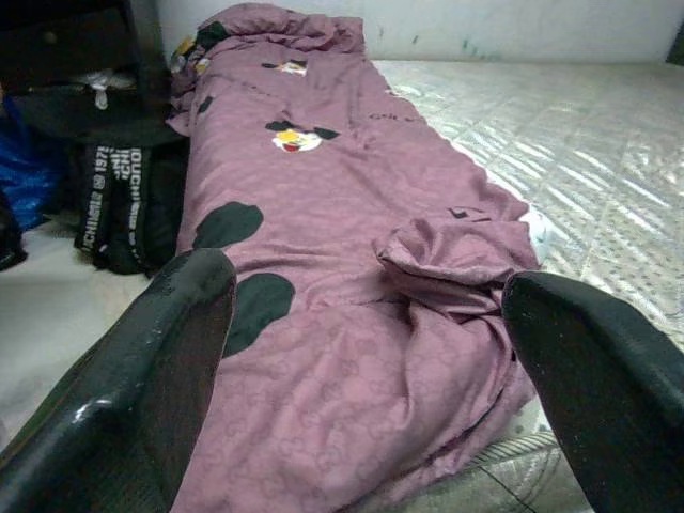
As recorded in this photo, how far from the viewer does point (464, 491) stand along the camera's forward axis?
298 mm

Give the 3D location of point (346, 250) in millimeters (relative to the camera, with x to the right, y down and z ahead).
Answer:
(4, -3, 472)

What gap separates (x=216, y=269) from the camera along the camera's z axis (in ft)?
0.293

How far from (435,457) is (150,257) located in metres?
0.964

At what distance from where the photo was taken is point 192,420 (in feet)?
0.252

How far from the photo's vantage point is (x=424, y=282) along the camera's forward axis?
33.3cm

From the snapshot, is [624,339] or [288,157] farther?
[288,157]

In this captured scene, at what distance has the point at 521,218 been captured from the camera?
1.706 feet

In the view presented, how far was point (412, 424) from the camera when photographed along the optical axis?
10.55 inches

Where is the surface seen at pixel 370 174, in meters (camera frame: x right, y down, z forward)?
(0.041, -0.117, 0.646)

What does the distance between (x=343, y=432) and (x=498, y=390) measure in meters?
0.110

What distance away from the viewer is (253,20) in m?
1.265

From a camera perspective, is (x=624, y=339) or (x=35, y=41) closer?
(x=624, y=339)

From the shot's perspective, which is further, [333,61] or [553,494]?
[333,61]

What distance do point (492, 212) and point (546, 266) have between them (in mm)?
95

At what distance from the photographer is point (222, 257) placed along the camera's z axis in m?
0.097

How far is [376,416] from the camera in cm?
27.4

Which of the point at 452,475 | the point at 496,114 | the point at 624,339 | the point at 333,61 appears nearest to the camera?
the point at 624,339

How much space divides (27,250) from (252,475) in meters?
1.188

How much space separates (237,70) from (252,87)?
0.562 feet

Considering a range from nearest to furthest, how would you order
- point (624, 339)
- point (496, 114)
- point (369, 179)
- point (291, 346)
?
point (624, 339) → point (291, 346) → point (369, 179) → point (496, 114)

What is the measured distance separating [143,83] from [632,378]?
118.7 centimetres

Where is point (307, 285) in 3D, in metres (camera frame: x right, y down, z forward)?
(-0.034, 0.031, 0.413)
